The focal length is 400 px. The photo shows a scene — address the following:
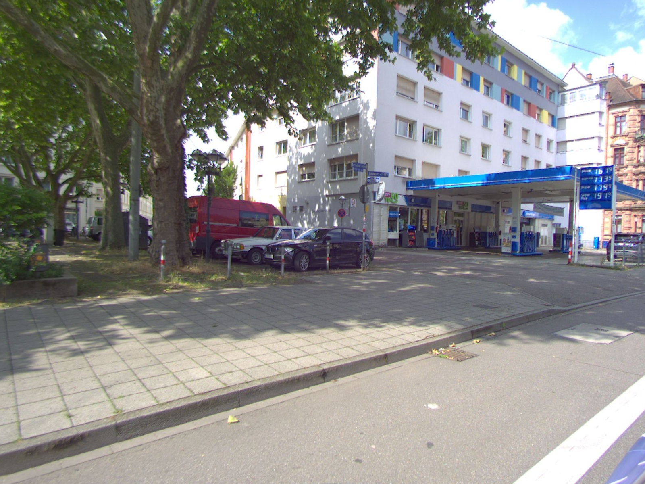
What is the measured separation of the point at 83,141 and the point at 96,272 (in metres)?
24.1

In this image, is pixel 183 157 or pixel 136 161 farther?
pixel 136 161

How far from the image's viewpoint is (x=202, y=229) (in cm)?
1597

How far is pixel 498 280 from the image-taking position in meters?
11.8

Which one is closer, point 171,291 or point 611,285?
point 171,291

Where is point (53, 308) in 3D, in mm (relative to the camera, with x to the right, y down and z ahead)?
(-4177, 990, 6352)

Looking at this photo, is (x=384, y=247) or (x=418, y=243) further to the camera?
(x=418, y=243)

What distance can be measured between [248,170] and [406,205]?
19.6 metres

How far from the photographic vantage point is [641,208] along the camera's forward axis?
4112 centimetres

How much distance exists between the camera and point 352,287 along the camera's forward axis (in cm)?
964

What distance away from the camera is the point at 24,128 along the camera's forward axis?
23.4 meters

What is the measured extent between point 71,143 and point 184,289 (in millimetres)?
33487

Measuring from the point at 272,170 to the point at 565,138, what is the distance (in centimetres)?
3441

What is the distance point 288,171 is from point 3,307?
29.7m

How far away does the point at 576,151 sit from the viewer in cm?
4507

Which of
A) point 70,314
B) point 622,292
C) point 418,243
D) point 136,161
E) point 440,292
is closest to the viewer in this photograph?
point 70,314

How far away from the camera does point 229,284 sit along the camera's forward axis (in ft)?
29.5

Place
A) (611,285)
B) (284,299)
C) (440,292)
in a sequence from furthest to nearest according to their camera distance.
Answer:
(611,285) → (440,292) → (284,299)

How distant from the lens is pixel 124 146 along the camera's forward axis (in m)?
17.8

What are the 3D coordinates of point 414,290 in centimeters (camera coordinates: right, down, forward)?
(220, 111, 957)

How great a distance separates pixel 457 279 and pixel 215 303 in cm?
743

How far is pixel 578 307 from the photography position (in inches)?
348

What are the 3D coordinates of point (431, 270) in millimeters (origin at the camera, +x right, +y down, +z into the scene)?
(3872, 981, 14150)
